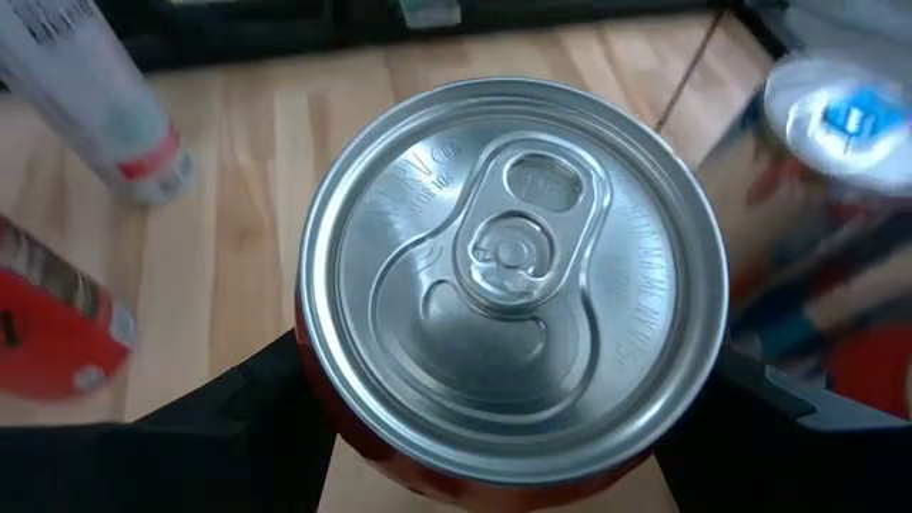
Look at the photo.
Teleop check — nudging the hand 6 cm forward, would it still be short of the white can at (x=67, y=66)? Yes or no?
yes
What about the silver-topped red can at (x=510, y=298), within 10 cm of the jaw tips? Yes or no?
yes
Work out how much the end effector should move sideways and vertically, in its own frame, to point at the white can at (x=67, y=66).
left: 202 mm / up: 62 mm
